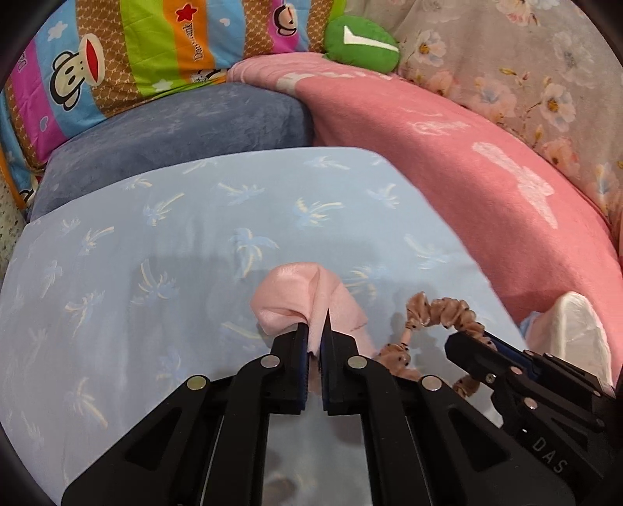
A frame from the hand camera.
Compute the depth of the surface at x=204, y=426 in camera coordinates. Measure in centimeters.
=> 5.2 cm.
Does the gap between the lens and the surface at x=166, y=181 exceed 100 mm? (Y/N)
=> Y
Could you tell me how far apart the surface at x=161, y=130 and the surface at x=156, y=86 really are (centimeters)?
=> It comes to 34.8 cm.
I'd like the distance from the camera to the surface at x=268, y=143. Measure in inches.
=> 20.4 in from the camera.
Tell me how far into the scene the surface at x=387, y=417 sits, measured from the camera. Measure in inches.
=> That's 2.0 in.
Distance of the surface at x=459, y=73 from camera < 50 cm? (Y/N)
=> N
